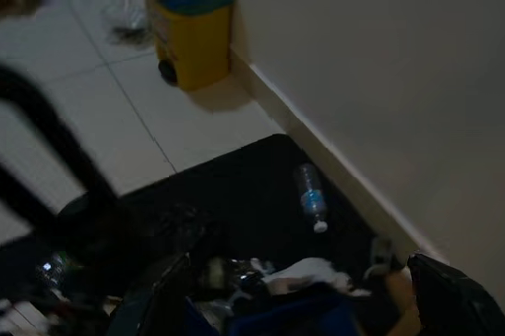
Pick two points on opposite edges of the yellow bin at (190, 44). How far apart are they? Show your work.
Real size ~ 22.4 cm
Endpoints: (155, 44), (228, 46)
Size in the image = sqrt((228 - 155)**2 + (46 - 44)**2) = 73 px
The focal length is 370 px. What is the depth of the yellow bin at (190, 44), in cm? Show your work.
Distance = focal length * real size / size in the image = 370 * 22.4 / 73 = 113.5 cm
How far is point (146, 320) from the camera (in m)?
0.076
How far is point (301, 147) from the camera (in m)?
1.041
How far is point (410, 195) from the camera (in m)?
0.779
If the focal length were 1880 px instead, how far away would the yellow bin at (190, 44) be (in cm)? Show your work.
Distance = focal length * real size / size in the image = 1880 * 22.4 / 73 = 576.9 cm
